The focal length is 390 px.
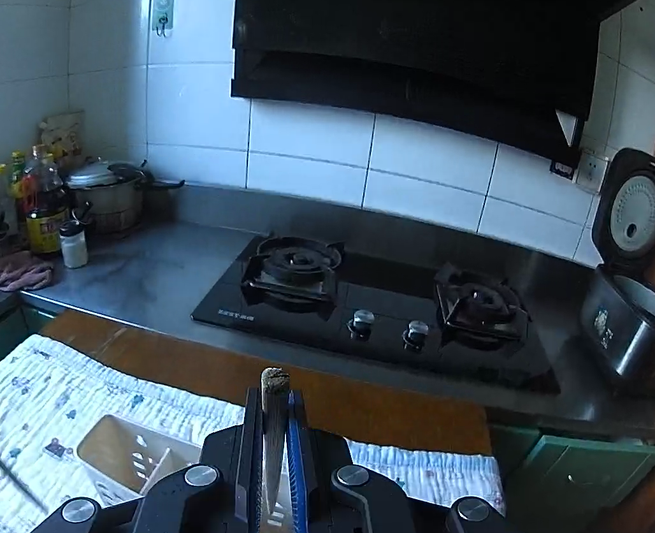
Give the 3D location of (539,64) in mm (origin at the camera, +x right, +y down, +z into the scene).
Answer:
(514, -480, 739)

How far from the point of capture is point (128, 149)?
1073 mm

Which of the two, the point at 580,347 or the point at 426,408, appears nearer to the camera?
the point at 426,408

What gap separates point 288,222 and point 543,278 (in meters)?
0.75

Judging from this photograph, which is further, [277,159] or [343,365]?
[277,159]

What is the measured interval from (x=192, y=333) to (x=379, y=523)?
0.65 meters

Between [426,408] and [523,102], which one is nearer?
[426,408]

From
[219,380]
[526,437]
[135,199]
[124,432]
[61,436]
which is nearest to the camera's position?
[124,432]

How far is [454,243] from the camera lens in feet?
3.38

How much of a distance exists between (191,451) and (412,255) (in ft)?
2.84

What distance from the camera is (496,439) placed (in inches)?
24.62

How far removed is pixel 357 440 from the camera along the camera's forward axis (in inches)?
19.32

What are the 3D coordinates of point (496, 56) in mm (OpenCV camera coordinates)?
(403, -485, 754)

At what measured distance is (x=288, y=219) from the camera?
1.08 meters

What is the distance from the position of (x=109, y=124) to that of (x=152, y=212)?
0.33 metres

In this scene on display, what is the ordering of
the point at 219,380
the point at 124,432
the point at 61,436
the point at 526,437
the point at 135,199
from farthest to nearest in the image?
the point at 135,199 > the point at 526,437 > the point at 219,380 > the point at 61,436 > the point at 124,432

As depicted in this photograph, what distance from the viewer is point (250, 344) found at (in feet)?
2.18

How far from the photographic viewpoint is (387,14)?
753 mm

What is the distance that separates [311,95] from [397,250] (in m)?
0.46

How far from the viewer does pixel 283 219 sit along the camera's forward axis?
1.08 metres

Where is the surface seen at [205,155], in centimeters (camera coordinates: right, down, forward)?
(-33.9, -32.4, 105.5)

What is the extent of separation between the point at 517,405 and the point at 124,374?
2.180 ft

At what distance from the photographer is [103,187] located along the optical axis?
0.90 m
